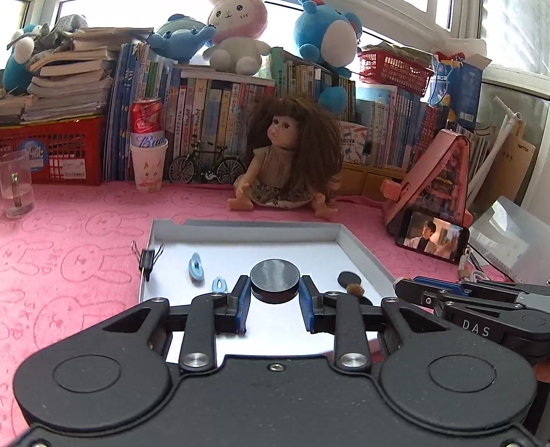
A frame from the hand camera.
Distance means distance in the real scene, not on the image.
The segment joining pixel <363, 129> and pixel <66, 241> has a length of 25.8 inches.
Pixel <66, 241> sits 11.8 inches from the camera.
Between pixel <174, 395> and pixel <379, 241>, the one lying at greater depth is pixel <379, 241>.
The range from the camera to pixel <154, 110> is 16.3 inches.
